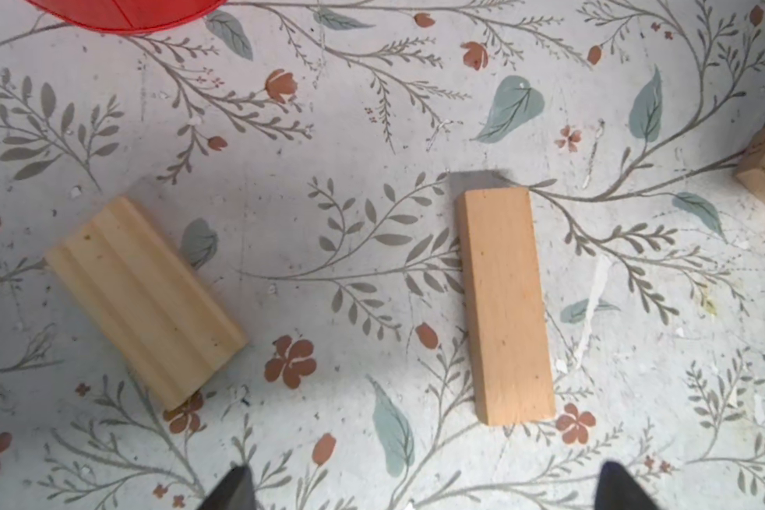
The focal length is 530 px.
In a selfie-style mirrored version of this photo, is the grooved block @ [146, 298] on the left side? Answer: no
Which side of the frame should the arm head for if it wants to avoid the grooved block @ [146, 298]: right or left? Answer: right
